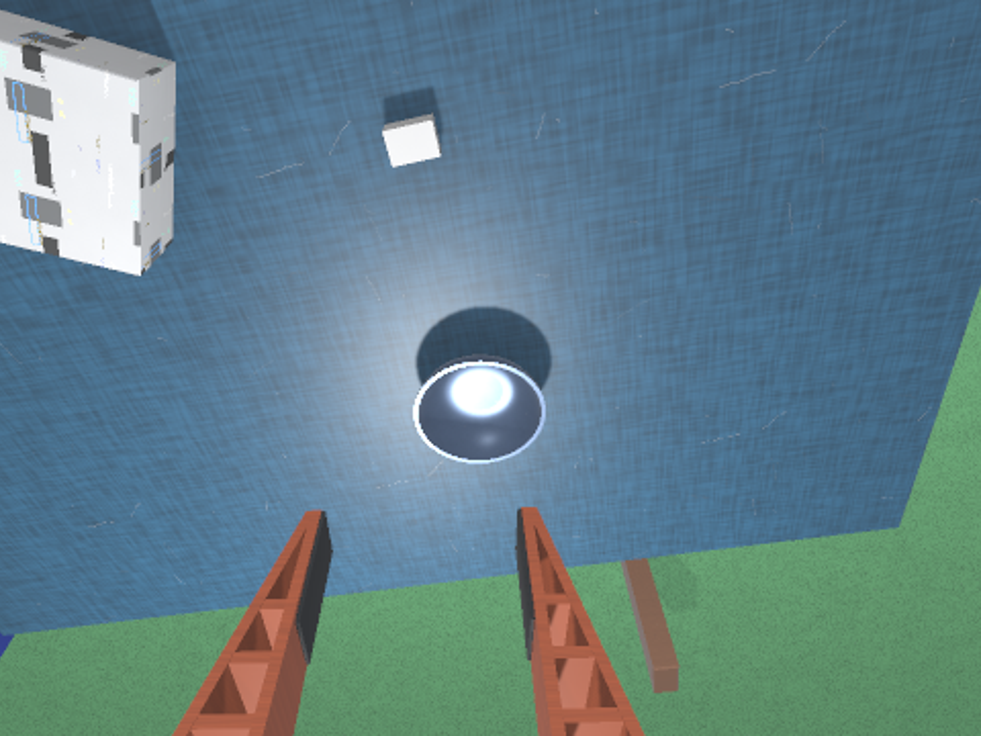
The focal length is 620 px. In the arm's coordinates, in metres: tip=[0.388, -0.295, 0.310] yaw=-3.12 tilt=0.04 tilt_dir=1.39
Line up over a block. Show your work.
Block: pixel (411, 140)
Where the gripper would land: (443, 184)
Error right in the image ~ -0.017 m
Error up in the image ~ 0.030 m
Image right, in the arm's axes = (cos(yaw), sin(yaw)) = (cos(-3.12), sin(-3.12)) = (-1.000, -0.022)
Image up, in the arm's axes = (-sin(yaw), cos(yaw)) = (0.022, -1.000)
Move = error right * image right + error up * image up = -0.017 * (-1.000, -0.022) + 0.030 * (0.022, -1.000) = (0.018, -0.030) m
Goal = tip + move = (0.388, -0.295) + (0.018, -0.030) = (0.406, -0.325) m
Distance to move = sqrt(0.018**2 + (-0.030)**2) = 0.035 m
Lined up already (within 0.02 m)? 0.035 >= 0.02, so no
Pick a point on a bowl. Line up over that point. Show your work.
Bowl: pixel (479, 409)
Where the gripper would land: (443, 184)
Error right in the image ~ 0.022 m
Error up in the image ~ -0.174 m
Image right, in the arm's axes = (cos(yaw), sin(yaw)) = (cos(-3.12), sin(-3.12)) = (-1.000, -0.022)
Image up, in the arm's axes = (-sin(yaw), cos(yaw)) = (0.022, -1.000)
Move = error right * image right + error up * image up = 0.022 * (-1.000, -0.022) + (-0.174) * (0.022, -1.000) = (-0.026, 0.174) m
Goal = tip + move = (0.388, -0.295) + (-0.026, 0.174) = (0.362, -0.121) m
Distance to move = sqrt((-0.026)**2 + 0.174**2) = 0.176 m
Lined up already (within 0.02 m)? 0.176 >= 0.02, so no
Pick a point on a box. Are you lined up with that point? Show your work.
Box: pixel (60, 138)
Where the gripper would land: (443, 184)
Error right in the image ~ -0.190 m
Error up in the image ~ 0.042 m
Image right, in the arm's axes = (cos(yaw), sin(yaw)) = (cos(-3.12), sin(-3.12)) = (-1.000, -0.022)
Image up, in the arm's axes = (-sin(yaw), cos(yaw)) = (0.022, -1.000)
Move = error right * image right + error up * image up = -0.190 * (-1.000, -0.022) + 0.042 * (0.022, -1.000) = (0.191, -0.038) m
Goal = tip + move = (0.388, -0.295) + (0.191, -0.038) = (0.579, -0.333) m
Distance to move = sqrt(0.191**2 + (-0.038)**2) = 0.195 m
Lined up (within 0.02 m)? 0.195 >= 0.02, so no
